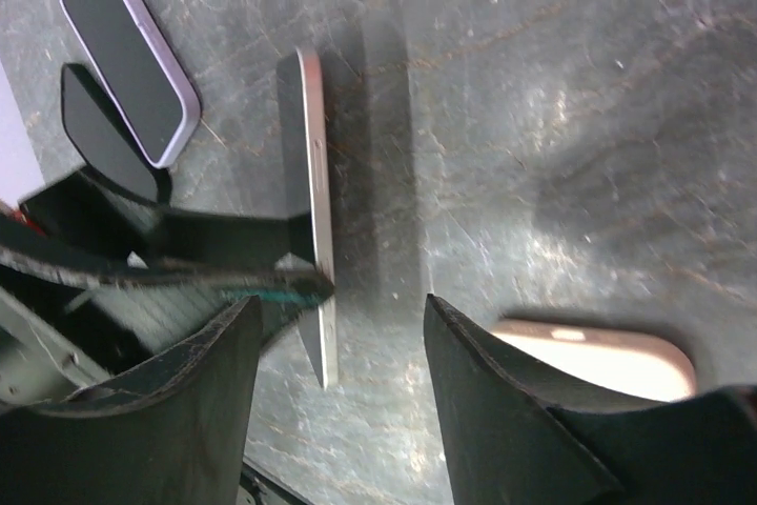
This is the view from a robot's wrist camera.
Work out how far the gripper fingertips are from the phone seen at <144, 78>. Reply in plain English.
Distance from the claw tips to the phone seen at <144, 78> is estimated at 23.2 cm.

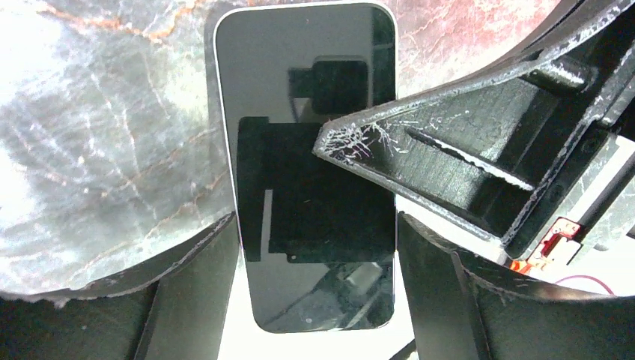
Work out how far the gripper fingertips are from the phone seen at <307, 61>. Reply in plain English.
Distance from the claw tips to the phone seen at <307, 61> is estimated at 7.1 cm.

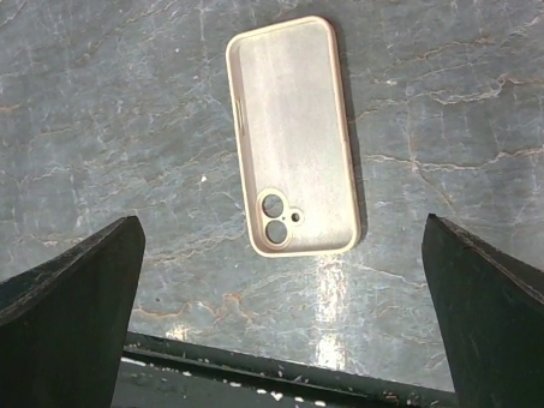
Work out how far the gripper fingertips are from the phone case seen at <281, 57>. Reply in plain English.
Distance from the claw tips to the phone case seen at <281, 57> is estimated at 21.6 cm.

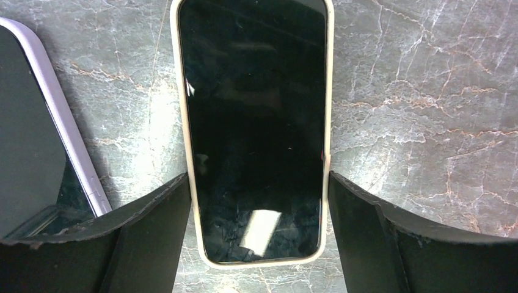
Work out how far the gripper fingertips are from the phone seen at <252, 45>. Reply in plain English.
Distance from the claw tips to the phone seen at <252, 45> is estimated at 7.1 cm.

